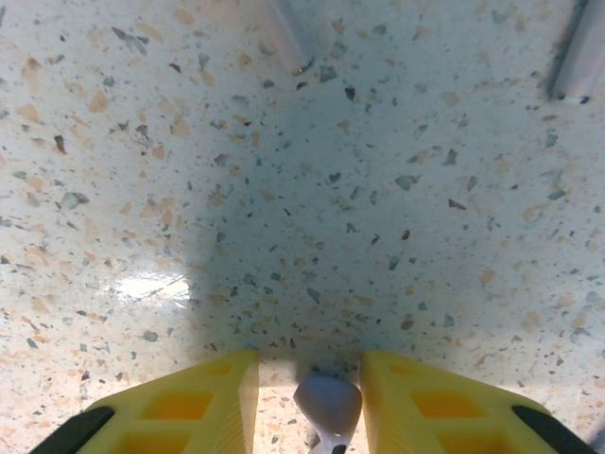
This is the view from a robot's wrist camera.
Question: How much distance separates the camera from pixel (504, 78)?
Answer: 0.069 meters

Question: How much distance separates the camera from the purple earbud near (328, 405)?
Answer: 0.084 meters

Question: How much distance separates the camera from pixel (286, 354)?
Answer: 0.092 meters

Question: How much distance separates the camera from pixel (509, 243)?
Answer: 0.081 meters

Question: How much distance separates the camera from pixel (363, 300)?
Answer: 0.086 meters

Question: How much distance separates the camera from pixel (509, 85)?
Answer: 0.070 meters

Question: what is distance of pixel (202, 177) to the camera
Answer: 0.077 meters

